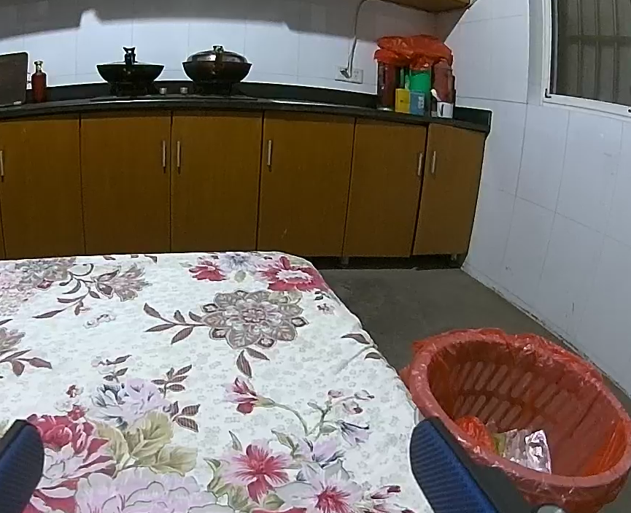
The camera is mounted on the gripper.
| which nearer point (245, 18) vs point (219, 492) | point (219, 492) |
| point (219, 492) distance from point (361, 176) (meters) | 1.84 |
| point (515, 475) camera depth (meters) | 0.31 |
| distance from camera to point (403, 135) (meters) | 2.01 |
| deeper of point (361, 176) and point (546, 373) | point (361, 176) |
| depth of point (208, 166) (meters) | 1.78 |
| distance between point (546, 373) and point (245, 18) (meters) | 2.22 |
